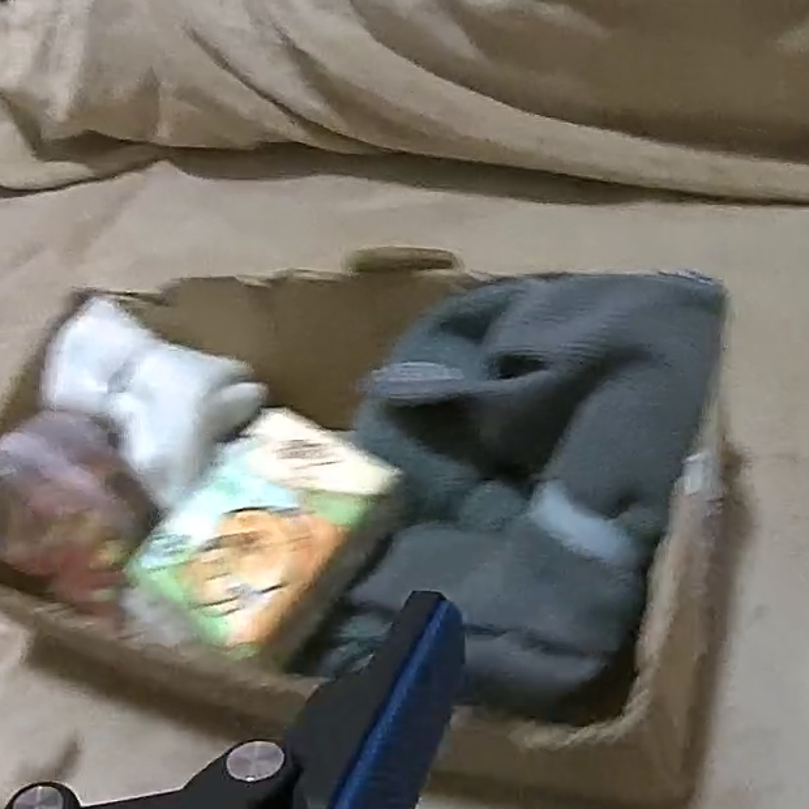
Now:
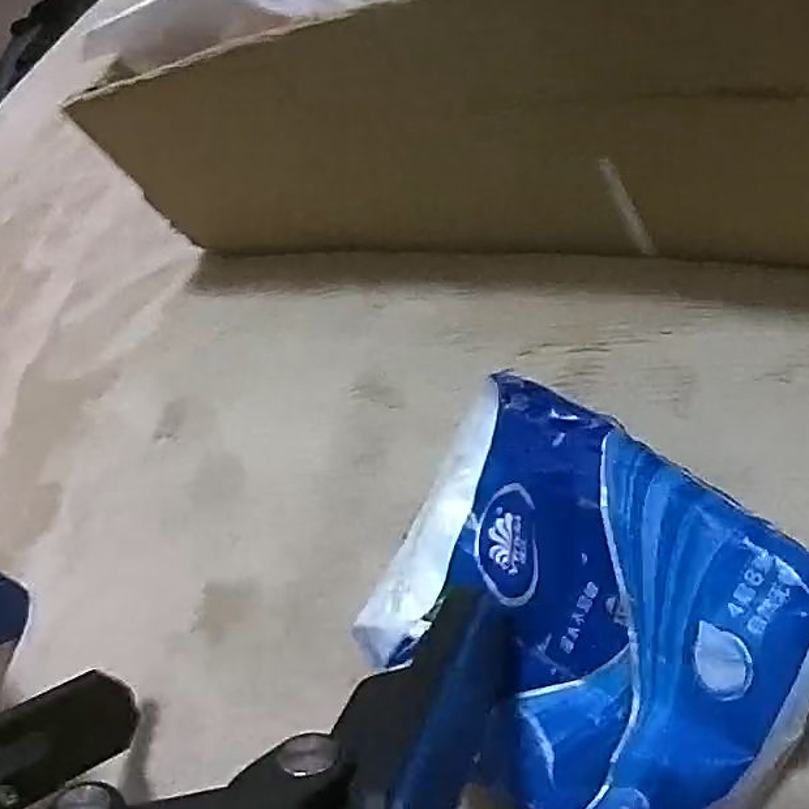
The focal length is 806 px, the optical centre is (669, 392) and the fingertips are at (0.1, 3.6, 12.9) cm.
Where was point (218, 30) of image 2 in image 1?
[2, 519]
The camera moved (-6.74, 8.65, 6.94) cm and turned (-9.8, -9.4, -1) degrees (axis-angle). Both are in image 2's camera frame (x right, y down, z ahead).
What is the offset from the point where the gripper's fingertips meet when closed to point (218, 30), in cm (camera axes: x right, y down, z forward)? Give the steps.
Same point in image 1: (2, 519)
Lens distortion: too large to triangulate
Estimated depth ≈ 15.9 cm
Right of the camera ≈ -11.0 cm
Down from the camera ≈ -8.8 cm
Offset = (right, down, depth) - fingertips = (-11.0, -8.8, 15.9) - (0.1, 3.6, 12.9) = (-11.1, -12.4, 3.0) cm
Would the fingertips close on that exact spot? no
